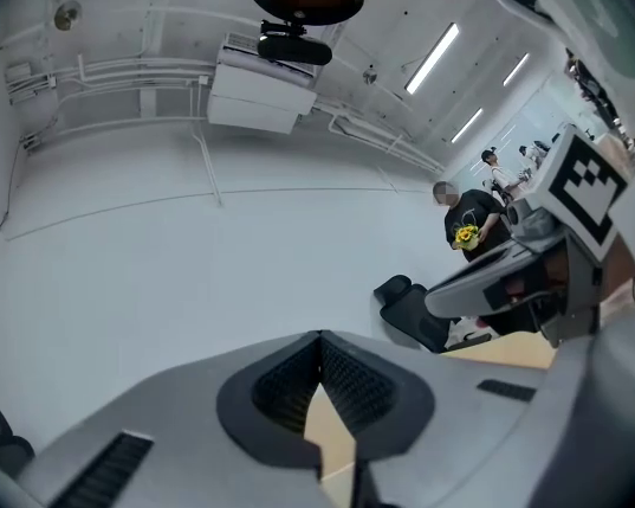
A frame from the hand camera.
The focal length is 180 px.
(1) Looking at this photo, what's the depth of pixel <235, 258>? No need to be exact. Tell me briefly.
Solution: 0.78 m.
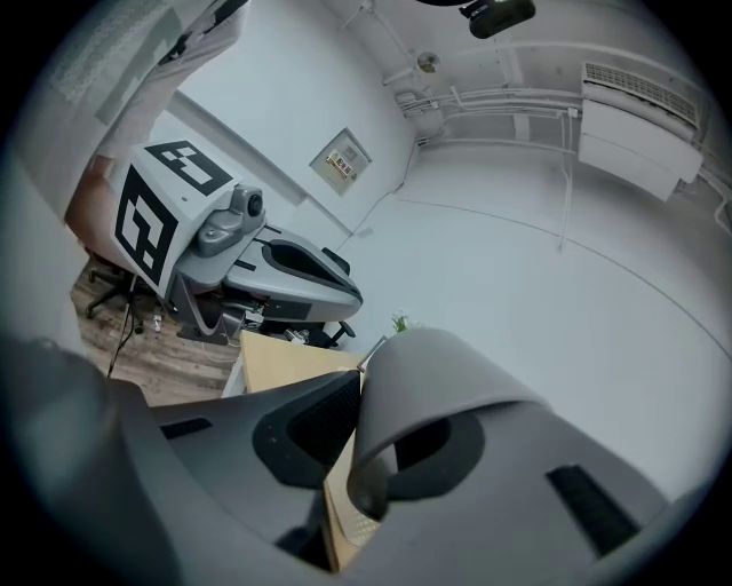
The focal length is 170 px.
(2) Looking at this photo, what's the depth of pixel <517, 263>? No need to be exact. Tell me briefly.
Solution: 0.93 m.
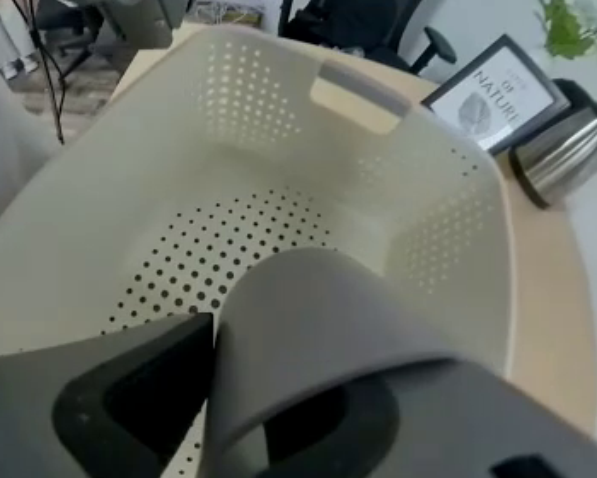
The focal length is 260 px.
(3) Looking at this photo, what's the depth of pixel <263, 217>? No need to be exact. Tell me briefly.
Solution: 0.26 m.
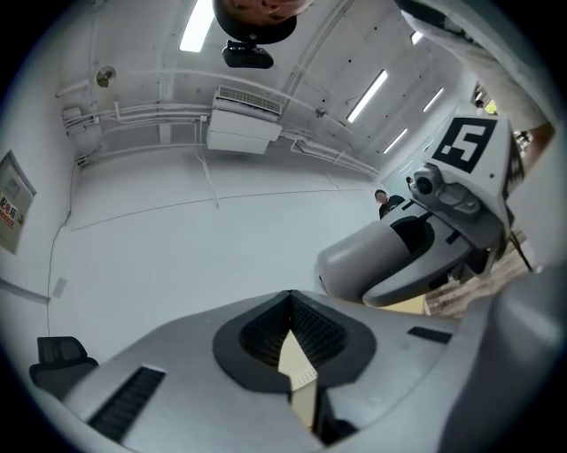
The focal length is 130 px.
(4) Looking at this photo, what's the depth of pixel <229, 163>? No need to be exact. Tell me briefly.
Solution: 1.69 m.
